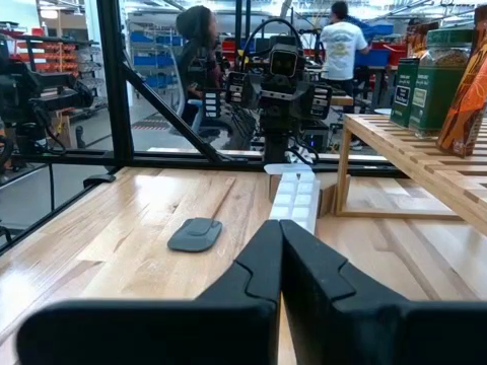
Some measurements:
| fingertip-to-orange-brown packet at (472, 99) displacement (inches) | right 6.9, up 1.0, forward 7.1 |
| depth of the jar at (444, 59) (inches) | 12.3 |
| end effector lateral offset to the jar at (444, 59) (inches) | right 7.1 |
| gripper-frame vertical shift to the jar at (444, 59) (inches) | up 2.2 |
